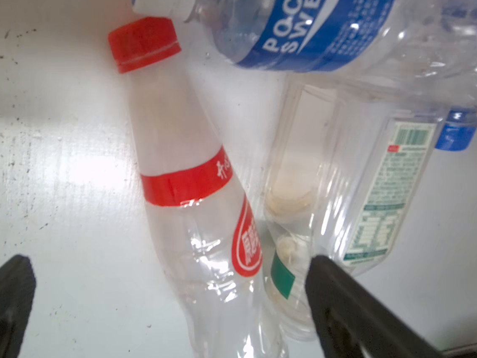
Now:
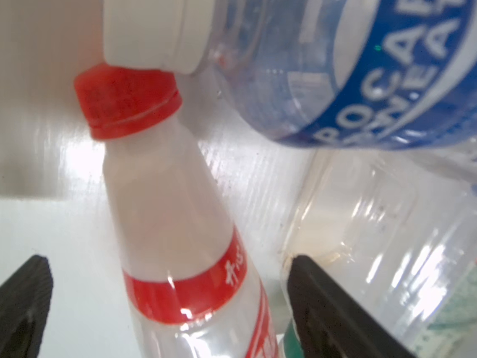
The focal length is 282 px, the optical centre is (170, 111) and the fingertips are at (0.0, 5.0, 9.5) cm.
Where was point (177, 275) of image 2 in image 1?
[180, 167]
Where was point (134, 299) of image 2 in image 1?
[147, 194]
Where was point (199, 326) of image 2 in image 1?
[197, 206]
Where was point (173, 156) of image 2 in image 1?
[176, 83]
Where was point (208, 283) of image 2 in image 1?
[203, 174]
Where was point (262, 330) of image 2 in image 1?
[246, 221]
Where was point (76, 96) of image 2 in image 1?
[108, 46]
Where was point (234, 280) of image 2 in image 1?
[223, 175]
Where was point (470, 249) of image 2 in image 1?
[381, 140]
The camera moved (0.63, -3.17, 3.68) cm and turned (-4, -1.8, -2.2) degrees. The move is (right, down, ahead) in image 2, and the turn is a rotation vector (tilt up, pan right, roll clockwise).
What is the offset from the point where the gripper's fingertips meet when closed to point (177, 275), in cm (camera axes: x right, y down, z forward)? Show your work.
Match in image 1: (180, 167)
Lens distortion: small
With the camera's turn undone = (180, 167) rotated by (4, 1.8, 2.2) degrees = (187, 147)
Parallax in y = 147 − 275 = -128 px
Pixels from centre = 147 − 111 = 36 px
Depth = (focal length × move down − pixels from centre × move ahead) / parallax = (282 × (-3.17) − 36 × 3.68) / (-128) = (-893.94 − 132.48) / (-128) = -1026.42 / (-128) = 8.0 cm
Right of the camera ≈ 0.2 cm
Down from the camera ≈ 4.4 cm
Offset = (right, down, depth) − fingertips = (0.2, 4.4, 8.0) − (0.0, 5.0, 9.5) = (0.2, -0.6, -1.5) cm
Between the fingers? maybe
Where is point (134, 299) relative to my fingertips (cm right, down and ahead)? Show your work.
Match in image 1: (147, 194)
Lens distortion: small
With the camera's turn undone = (147, 194) rotated by (4, 1.8, 2.2) degrees = (153, 172)
Parallax in y = 172 − 299 = -127 px
Pixels from centre = 172 − 111 = 61 px
Depth = (focal length × move down − pixels from centre × move ahead) / parallax = (282 × (-3.17) − 61 × 3.68) / (-127) = (-893.94 − 224.48) / (-127) = -1118.42 / (-127) = 8.8 cm
Right of the camera ≈ -1.1 cm
Down from the camera ≈ 5.5 cm
Offset = (right, down, depth) − fingertips = (-1.1, 5.5, 8.8) − (0.0, 5.0, 9.5) = (-1.1, 0.5, -0.7) cm
Between the fingers? yes
